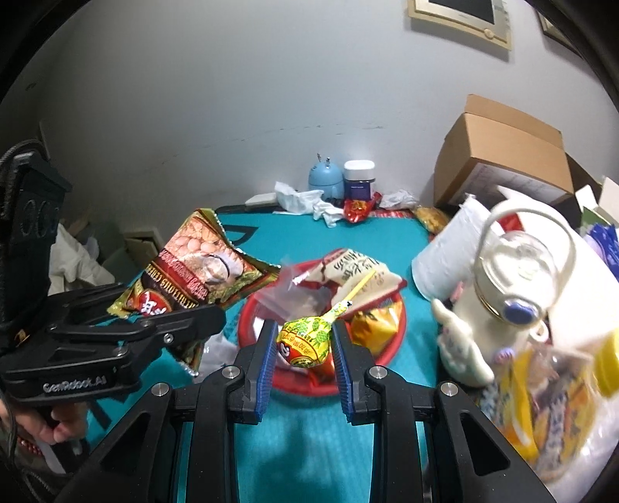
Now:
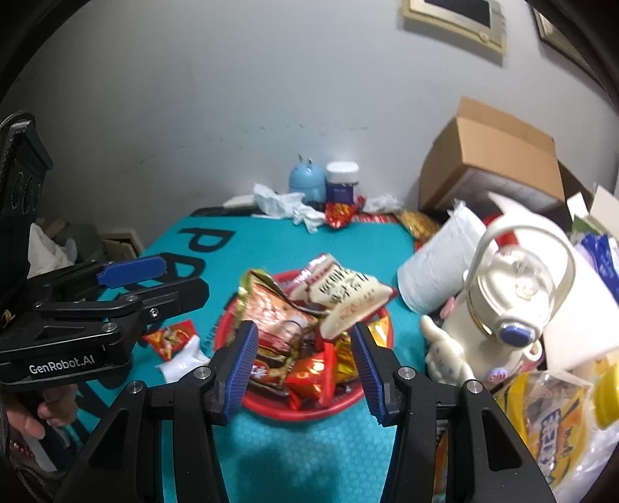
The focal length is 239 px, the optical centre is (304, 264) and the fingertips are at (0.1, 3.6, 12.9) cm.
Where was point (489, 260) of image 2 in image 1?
[494, 245]
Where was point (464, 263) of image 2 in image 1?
[473, 250]
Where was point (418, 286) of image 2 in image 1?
[431, 274]
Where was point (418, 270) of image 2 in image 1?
[430, 259]
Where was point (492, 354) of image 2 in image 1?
[498, 333]
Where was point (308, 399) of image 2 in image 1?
[326, 376]
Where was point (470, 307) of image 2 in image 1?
[477, 290]
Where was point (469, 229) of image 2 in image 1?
[476, 218]
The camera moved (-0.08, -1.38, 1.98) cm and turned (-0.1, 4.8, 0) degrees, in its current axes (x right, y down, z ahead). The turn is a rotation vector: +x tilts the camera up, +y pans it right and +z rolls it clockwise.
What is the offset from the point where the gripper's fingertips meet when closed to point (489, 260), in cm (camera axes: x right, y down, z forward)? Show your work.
Match in image 1: (494, 245)
Lens distortion: too large to triangulate
Estimated depth ≈ 14.6 cm
Right of the camera ≈ 14.6 cm
Down from the camera ≈ -0.3 cm
Offset = (right, down, depth) − fingertips = (14.6, -0.3, 14.6) − (0.1, 3.6, 12.9) = (14.5, -3.9, 1.7) cm
Between the fingers? no
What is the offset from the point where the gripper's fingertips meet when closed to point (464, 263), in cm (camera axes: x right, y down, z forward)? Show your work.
Match in image 1: (473, 250)
Lens distortion: too large to triangulate
Estimated depth ≈ 21.2 cm
Right of the camera ≈ 17.0 cm
Down from the camera ≈ -0.1 cm
Offset = (right, down, depth) − fingertips = (17.0, -0.1, 21.2) − (0.1, 3.6, 12.9) = (16.9, -3.7, 8.3) cm
Between the fingers? no
